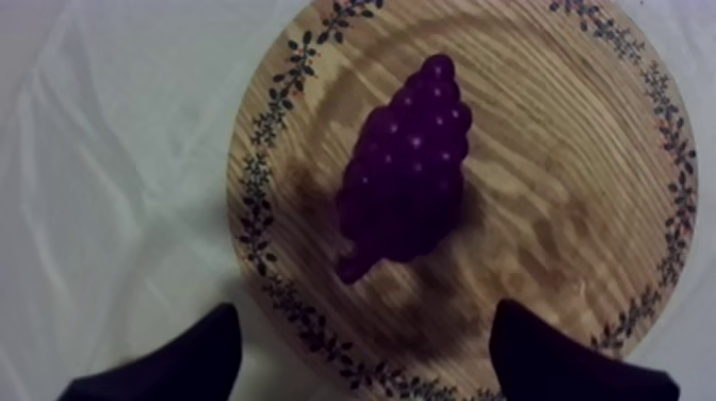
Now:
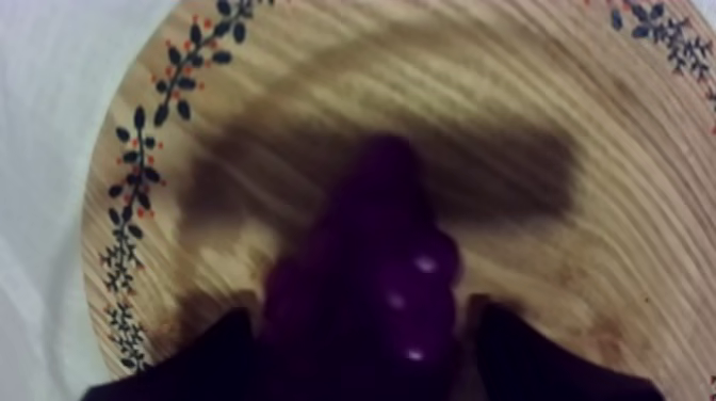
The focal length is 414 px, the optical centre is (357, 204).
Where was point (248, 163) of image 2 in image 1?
[371, 74]
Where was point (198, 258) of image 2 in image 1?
[327, 127]
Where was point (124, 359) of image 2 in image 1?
[246, 198]
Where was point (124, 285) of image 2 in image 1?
[266, 140]
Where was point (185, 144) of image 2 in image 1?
[336, 56]
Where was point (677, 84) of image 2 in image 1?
[619, 65]
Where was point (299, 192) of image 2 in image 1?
[400, 93]
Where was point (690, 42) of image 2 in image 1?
[630, 42]
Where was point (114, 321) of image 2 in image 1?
[248, 167]
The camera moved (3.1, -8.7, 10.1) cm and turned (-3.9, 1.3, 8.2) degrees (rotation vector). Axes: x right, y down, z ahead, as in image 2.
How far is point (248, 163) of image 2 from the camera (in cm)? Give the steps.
Match in image 1: (371, 74)
Lens distortion: small
Without the rotation = (371, 74) rotated by (3.9, -1.3, -8.2) degrees = (341, 42)
Shift in y = 42 - 163 = -121 px
Pixels from centre = 42 - 204 = -162 px
Depth = (focal length * move down - pixels from centre * move ahead) / shift = (414 * (-8.7) - (-162) * 10.1) / (-121) = (-3601.8 - (-1636.2)) / (-121) = -1965.6 / (-121) = 16.2 cm
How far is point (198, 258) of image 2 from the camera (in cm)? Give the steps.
Match in image 1: (327, 127)
Lens distortion: too large to triangulate
Depth: about 16.3 cm
